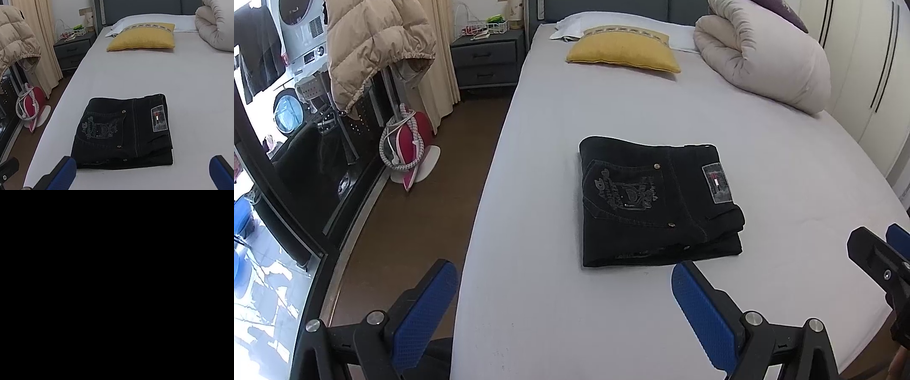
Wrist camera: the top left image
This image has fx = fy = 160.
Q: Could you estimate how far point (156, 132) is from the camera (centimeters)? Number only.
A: 39.5
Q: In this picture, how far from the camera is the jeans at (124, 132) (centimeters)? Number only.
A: 42.6
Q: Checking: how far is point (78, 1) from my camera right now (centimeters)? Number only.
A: 186.4
